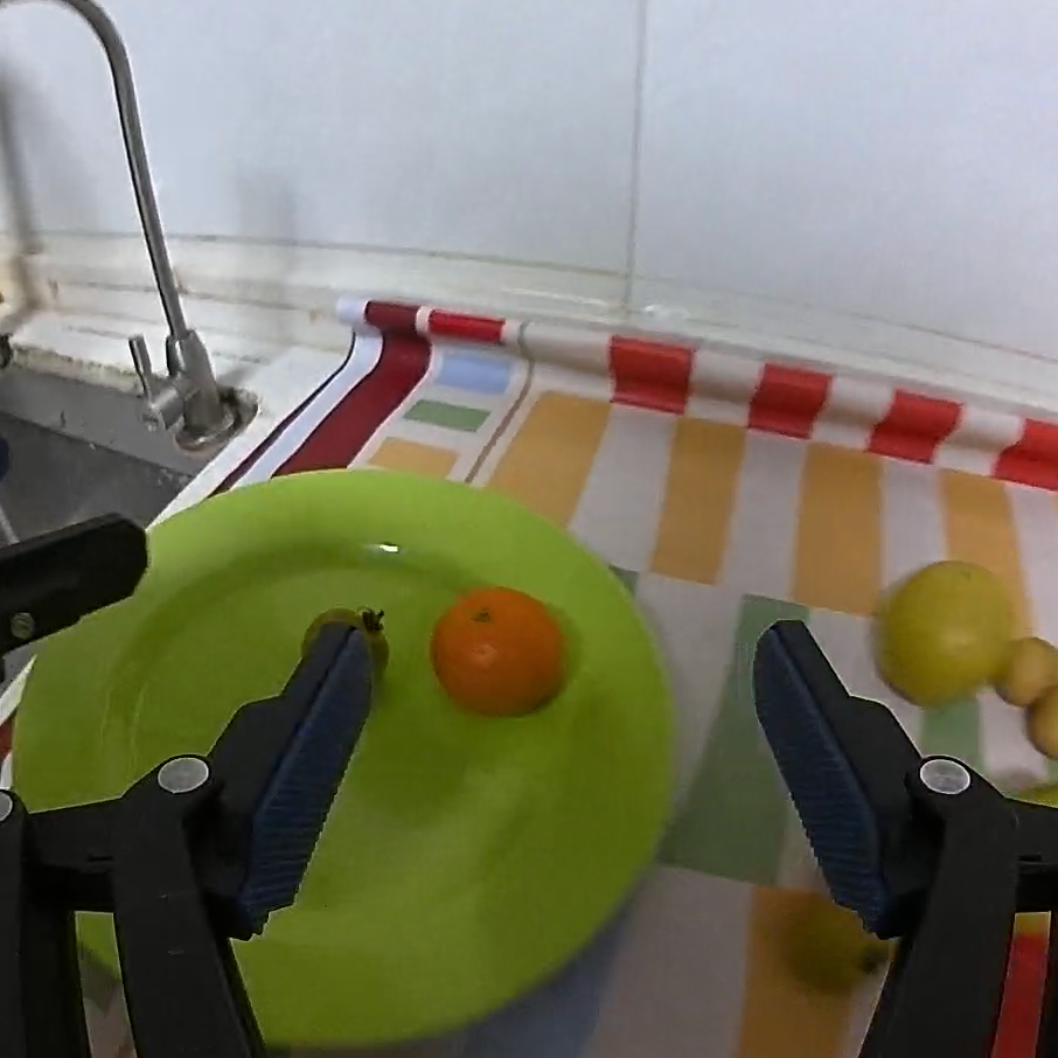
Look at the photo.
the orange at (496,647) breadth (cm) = 4.0
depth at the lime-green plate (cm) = 17.9
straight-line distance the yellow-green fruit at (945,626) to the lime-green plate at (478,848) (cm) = 16.1
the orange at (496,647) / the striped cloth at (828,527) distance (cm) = 16.5
